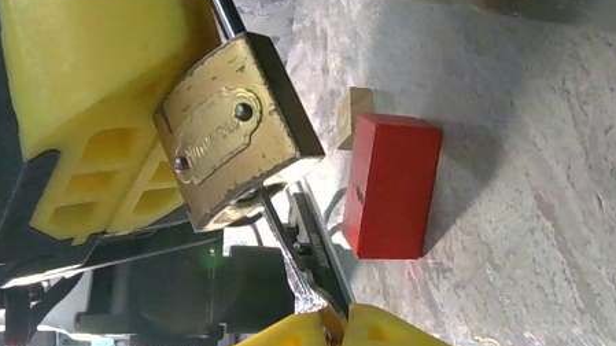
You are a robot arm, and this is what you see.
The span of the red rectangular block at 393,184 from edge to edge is 36 mm.
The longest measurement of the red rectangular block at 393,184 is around 61 mm.
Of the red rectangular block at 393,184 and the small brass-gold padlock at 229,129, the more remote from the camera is the red rectangular block.
